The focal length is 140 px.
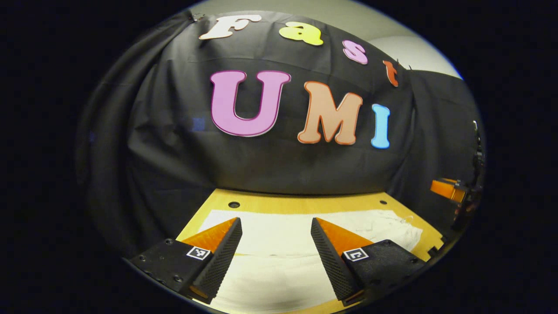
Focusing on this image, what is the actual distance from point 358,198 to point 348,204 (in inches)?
3.83

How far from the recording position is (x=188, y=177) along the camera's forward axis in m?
0.593

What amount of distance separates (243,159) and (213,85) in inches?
15.53

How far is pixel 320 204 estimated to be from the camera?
0.614 meters

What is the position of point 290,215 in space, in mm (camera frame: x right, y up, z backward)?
(44, -263, -532)

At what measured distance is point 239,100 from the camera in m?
0.497

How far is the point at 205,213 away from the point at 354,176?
0.739 meters

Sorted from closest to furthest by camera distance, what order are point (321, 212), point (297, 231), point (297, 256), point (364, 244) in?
point (364, 244)
point (297, 256)
point (297, 231)
point (321, 212)

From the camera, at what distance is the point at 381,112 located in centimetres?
52.6

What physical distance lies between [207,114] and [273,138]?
0.308 m

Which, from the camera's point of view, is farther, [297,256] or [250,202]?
[250,202]

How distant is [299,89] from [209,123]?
0.412 meters

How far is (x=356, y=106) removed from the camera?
53.5 centimetres

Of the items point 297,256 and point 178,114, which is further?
point 178,114

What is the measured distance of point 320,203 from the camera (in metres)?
0.626

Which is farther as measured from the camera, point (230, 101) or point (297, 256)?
point (230, 101)

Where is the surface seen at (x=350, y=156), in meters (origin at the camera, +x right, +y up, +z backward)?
(0.351, 0.015, -0.629)

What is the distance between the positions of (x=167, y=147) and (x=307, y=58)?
2.671ft

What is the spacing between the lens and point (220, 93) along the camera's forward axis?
0.479 metres

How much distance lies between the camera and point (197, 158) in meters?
0.581

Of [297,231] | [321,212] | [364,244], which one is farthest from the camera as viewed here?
[321,212]

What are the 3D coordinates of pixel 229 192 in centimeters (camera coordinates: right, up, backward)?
(-26.7, -19.9, -68.6)

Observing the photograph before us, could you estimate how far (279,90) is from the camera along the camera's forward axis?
0.493 meters
